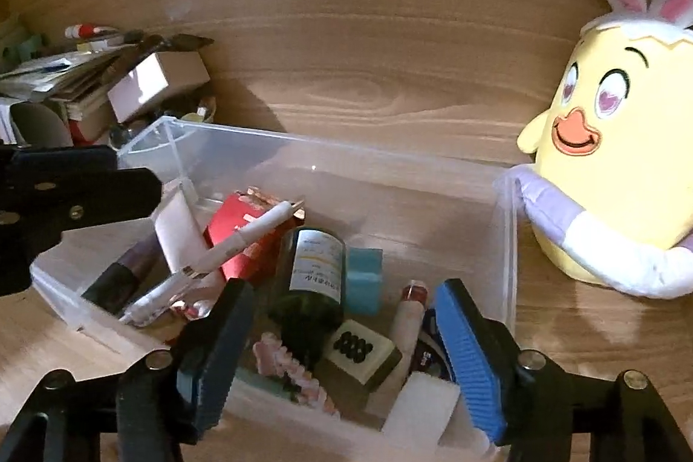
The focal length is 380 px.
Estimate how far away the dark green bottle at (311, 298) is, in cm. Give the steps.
Real span ≈ 3.7 cm
Opposite edges: (271, 291), (342, 304)
Span in the image = sqrt((342 - 271)^2 + (304 - 291)^2) = 72 px
Distance from the camera = focal length * real span / span in the image = 380 * 3.7 / 72 = 19.5 cm
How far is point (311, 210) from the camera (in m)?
0.272
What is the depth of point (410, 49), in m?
0.286
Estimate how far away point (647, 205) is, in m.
0.144
